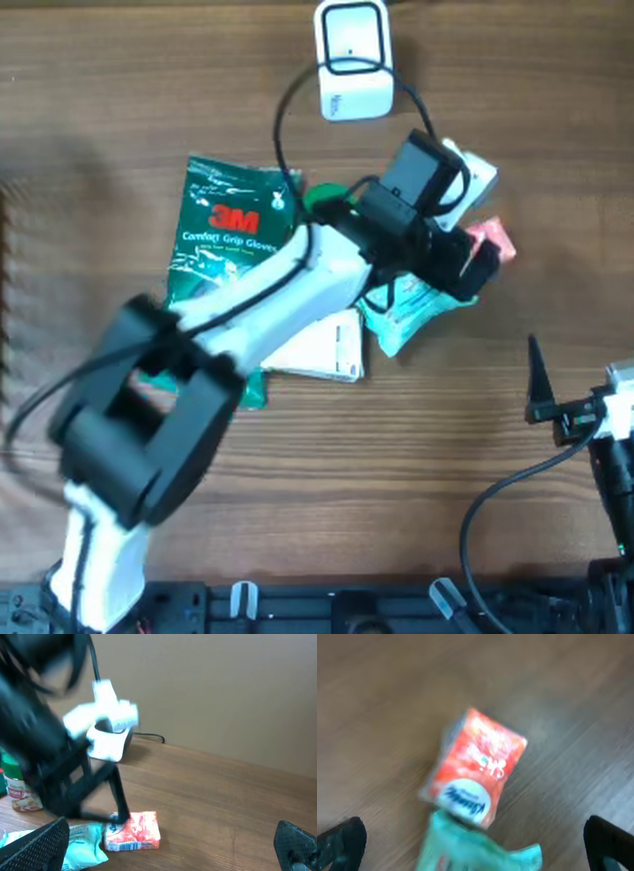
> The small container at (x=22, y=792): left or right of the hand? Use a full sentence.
The side of the gripper that the small container at (x=22, y=792) is on is the left.
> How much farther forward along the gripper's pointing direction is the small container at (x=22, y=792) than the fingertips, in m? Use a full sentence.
Along where the gripper points, the separation between its tips and the small container at (x=22, y=792) is 0.178m.
